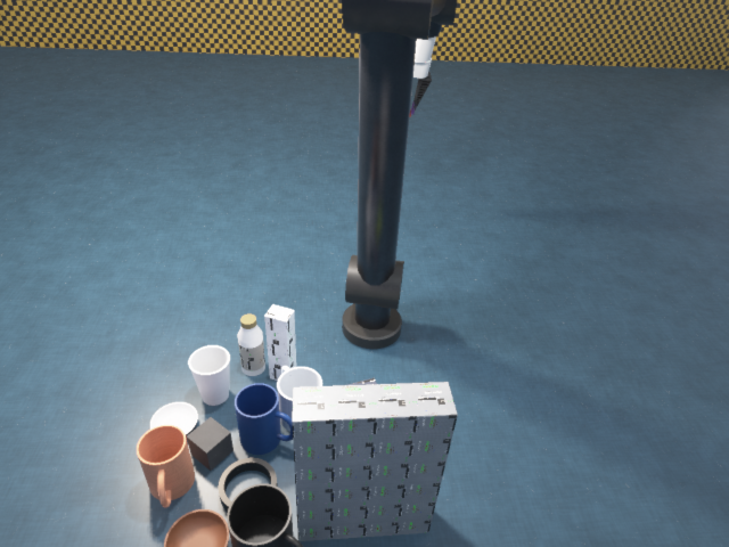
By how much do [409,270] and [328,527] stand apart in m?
0.74

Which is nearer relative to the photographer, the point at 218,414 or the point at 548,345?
the point at 218,414

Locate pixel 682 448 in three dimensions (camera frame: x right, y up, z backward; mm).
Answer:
(599, -329, -973)

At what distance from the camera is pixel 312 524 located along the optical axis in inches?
30.39

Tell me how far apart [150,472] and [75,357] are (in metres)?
0.42

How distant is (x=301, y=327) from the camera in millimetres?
1186

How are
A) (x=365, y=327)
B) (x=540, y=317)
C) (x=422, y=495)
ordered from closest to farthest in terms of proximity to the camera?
(x=422, y=495) < (x=365, y=327) < (x=540, y=317)

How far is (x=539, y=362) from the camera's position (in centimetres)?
113.4

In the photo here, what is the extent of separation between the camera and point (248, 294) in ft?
4.17

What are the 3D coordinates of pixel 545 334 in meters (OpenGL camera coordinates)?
(0.422, -0.142, -1.210)

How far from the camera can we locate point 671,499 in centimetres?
88.7

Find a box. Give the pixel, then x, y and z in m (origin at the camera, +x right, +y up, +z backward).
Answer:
(369, 457), at (0.007, -0.243, -0.683)

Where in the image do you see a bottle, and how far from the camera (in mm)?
[251, 347], 1013 mm

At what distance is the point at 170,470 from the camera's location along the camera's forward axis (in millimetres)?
798

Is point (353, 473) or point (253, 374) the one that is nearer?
point (353, 473)

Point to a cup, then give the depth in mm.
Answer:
(211,382), 948 mm

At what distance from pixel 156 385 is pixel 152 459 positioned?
202mm

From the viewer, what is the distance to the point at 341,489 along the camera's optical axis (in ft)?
2.37

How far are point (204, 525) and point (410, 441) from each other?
379 mm

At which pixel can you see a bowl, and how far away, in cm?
(175,416), 96.8 cm

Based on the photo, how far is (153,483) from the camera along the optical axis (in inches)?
32.06
